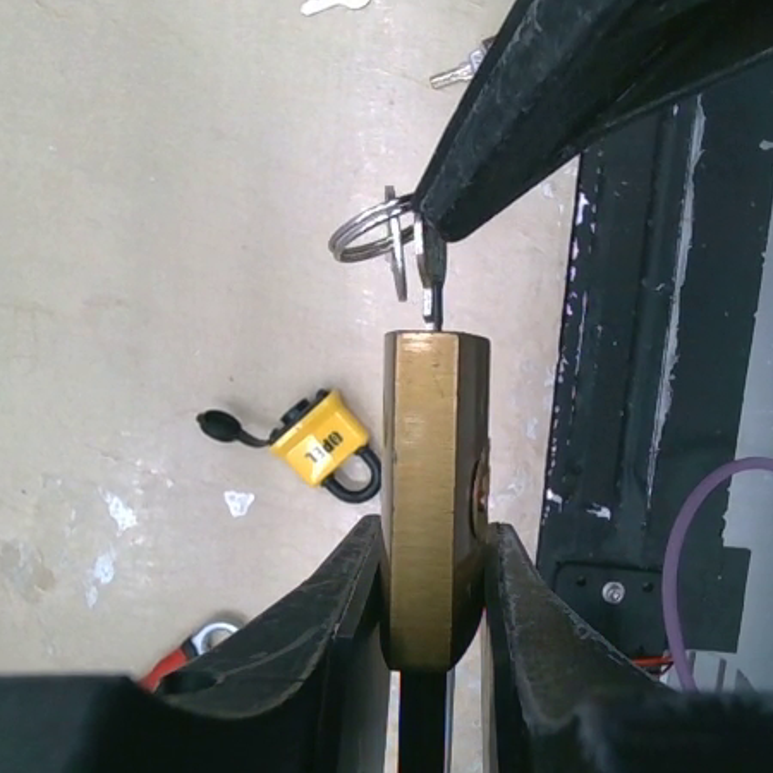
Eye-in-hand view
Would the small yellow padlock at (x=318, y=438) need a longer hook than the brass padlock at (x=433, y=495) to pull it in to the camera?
yes

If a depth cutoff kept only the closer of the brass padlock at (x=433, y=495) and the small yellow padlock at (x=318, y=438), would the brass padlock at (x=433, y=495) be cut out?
no

